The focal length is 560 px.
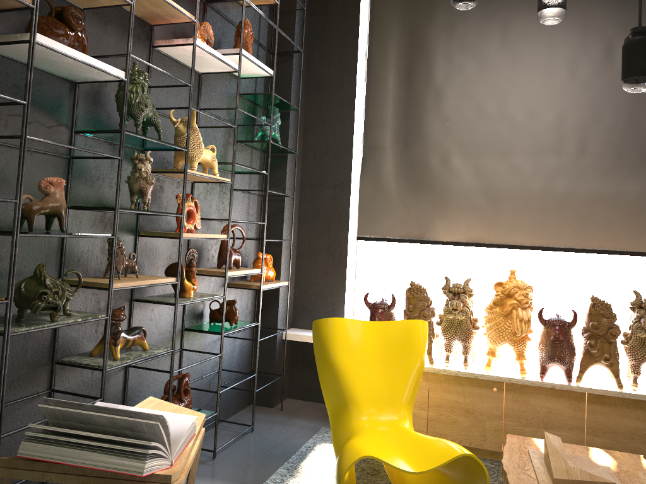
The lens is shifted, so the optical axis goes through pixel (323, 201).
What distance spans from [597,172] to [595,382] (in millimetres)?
1426

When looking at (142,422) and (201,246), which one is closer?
(142,422)

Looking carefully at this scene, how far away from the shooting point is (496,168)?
13.5 feet

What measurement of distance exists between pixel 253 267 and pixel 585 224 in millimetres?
2342

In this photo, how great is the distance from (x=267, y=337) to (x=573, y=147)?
253cm

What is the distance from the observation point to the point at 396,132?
439 centimetres

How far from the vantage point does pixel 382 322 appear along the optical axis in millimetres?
3067

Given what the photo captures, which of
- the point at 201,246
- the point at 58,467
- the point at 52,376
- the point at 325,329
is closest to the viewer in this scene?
the point at 58,467

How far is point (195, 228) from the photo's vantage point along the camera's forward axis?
319 cm

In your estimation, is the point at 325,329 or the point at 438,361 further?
the point at 438,361

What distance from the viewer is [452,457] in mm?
2370

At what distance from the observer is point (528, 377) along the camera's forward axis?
340 cm

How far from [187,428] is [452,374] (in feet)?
6.53

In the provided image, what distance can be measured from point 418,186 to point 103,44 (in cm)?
248

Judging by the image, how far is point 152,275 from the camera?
2.85 meters

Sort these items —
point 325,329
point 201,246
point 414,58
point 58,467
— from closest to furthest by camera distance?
point 58,467 → point 325,329 → point 201,246 → point 414,58

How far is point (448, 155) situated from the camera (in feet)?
13.8

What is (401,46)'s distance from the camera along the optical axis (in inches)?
174

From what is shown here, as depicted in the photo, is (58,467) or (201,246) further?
(201,246)

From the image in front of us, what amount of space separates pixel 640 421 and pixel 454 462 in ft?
4.28

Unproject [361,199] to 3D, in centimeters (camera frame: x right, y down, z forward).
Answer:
(31, -2, 441)

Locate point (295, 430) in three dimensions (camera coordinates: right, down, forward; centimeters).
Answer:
(-19, 155, 378)

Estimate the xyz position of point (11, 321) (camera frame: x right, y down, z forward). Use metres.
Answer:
(-1.05, 0.40, 1.88)
